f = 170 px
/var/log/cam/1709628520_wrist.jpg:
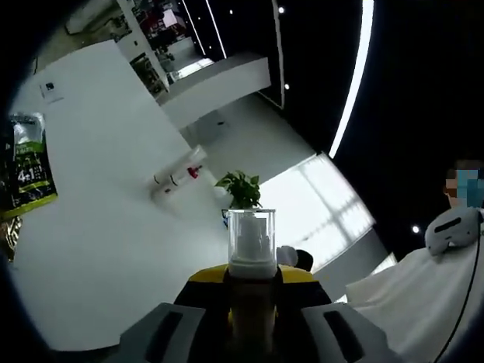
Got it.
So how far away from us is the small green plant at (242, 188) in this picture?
I'd say 4.1 feet.
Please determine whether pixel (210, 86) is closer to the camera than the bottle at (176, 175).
No
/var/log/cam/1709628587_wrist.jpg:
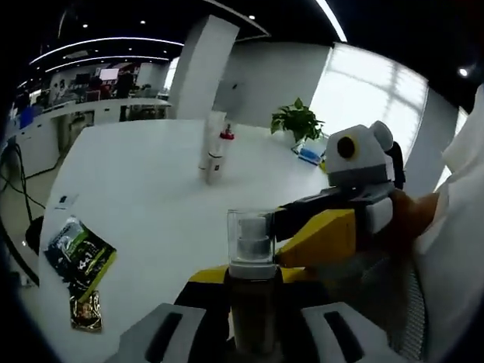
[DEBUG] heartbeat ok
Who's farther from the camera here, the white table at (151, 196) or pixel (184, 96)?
That would be pixel (184, 96).
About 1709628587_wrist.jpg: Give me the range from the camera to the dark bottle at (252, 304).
About 0.3 feet.
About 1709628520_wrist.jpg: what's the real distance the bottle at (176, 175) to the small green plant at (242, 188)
It's about 2.9 feet.
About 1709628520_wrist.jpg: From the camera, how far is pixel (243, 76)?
Depth: 8.4 feet.
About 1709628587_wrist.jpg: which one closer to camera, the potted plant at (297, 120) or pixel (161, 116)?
The closer one is the potted plant at (297, 120).
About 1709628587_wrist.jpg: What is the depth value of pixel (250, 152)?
I'd say 2.5 feet.
